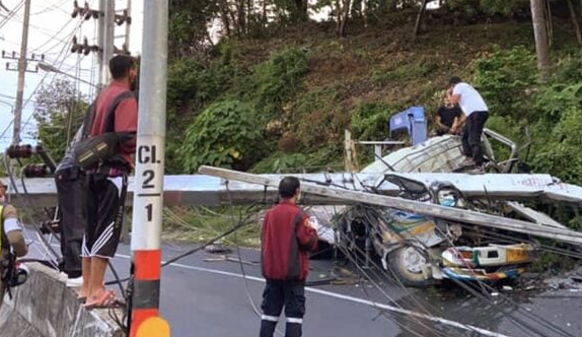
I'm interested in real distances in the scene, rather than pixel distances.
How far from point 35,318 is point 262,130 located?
17.3 meters

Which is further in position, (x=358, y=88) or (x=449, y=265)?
(x=358, y=88)

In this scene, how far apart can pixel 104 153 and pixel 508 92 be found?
41.3ft

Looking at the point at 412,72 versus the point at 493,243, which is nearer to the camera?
the point at 493,243

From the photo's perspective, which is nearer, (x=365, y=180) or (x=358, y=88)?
(x=365, y=180)

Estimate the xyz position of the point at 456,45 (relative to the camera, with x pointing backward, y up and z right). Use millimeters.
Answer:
(-24154, 4812, 6473)

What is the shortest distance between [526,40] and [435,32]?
448 centimetres

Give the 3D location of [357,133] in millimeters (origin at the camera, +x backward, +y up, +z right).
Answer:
(-19670, 1100, 2090)

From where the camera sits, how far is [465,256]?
25.2 ft

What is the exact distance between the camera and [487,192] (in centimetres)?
826

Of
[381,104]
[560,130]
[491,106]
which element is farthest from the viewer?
[381,104]

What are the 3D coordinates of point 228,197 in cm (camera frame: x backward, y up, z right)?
(-743, -34, -72)

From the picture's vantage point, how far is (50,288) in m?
5.96

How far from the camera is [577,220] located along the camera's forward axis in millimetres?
9249

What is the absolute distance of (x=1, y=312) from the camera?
23.2 feet

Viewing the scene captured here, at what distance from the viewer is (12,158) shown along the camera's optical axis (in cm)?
646

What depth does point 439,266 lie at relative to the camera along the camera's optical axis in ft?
25.2

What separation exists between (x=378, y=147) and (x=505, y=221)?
172 inches

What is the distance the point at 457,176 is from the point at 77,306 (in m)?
5.14

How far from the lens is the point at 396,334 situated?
659 centimetres

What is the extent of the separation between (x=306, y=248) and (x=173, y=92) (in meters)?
25.1

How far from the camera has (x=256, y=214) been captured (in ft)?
31.4

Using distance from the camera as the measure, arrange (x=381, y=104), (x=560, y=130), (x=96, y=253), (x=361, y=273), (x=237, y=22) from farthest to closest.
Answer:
(x=237, y=22)
(x=381, y=104)
(x=560, y=130)
(x=361, y=273)
(x=96, y=253)
